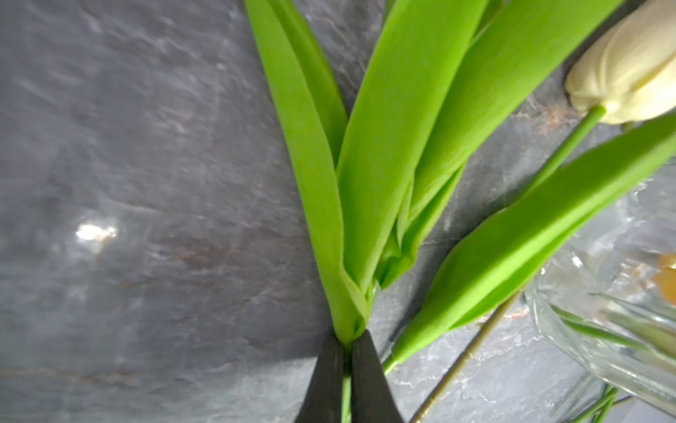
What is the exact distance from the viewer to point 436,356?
0.13 m

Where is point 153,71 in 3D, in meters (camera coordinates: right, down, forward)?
(-0.041, -0.028, 0.051)

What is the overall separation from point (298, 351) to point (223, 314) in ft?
0.11

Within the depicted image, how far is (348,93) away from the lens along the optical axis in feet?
0.23

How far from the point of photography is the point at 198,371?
0.08 meters

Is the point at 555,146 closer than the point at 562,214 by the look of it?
No

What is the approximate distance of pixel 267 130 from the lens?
0.208ft

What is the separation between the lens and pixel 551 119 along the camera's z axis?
0.337 ft

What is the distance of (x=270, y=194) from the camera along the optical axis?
0.07 metres

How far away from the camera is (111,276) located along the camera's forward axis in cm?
6.0

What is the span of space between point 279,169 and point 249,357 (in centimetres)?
6.3

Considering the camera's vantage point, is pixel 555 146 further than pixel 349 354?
Yes

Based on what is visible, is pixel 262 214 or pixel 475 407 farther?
pixel 475 407

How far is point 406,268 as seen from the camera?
0.08m

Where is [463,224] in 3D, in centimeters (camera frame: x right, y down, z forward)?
(5.3, 0.6, 10.3)

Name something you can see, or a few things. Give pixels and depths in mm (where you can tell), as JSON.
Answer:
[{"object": "clear vase", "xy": [603, 329]}, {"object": "grey table", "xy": [145, 182], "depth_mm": 57}, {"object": "tulip stem", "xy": [346, 390]}]

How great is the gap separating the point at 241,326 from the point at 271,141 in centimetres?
5.7

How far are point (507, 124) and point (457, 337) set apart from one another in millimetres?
104
